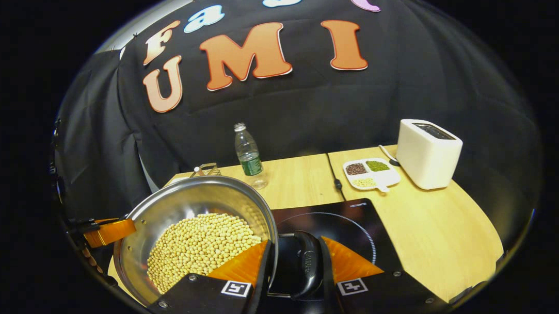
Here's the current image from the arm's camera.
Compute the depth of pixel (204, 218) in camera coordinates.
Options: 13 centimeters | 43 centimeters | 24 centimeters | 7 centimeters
24 centimeters
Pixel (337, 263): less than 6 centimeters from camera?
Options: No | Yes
No
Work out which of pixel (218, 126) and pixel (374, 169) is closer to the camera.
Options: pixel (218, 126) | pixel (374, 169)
pixel (374, 169)
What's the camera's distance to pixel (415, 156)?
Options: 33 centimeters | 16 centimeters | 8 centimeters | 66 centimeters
33 centimeters
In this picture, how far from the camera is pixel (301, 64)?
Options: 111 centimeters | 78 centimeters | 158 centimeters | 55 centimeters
55 centimeters
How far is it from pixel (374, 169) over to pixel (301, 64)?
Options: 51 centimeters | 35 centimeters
51 centimeters
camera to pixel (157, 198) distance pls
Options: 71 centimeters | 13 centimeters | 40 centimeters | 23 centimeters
23 centimeters
